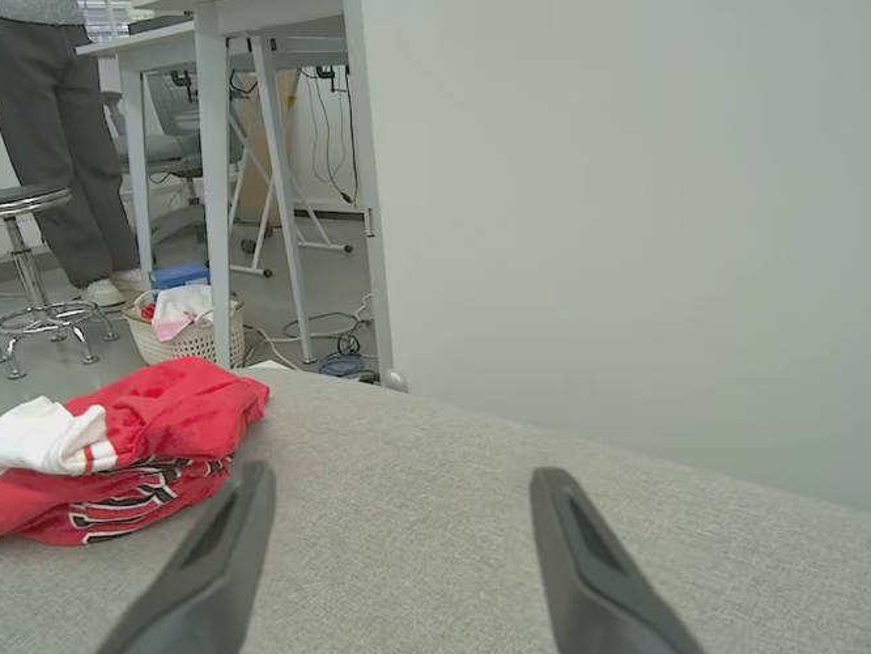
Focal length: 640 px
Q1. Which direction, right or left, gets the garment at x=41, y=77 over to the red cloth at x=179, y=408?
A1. Right.

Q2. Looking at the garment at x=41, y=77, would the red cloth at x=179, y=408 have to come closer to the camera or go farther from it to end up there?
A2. Farther.

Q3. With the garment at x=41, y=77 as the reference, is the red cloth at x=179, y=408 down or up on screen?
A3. Down.

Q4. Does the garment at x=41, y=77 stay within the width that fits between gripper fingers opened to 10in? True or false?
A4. False.

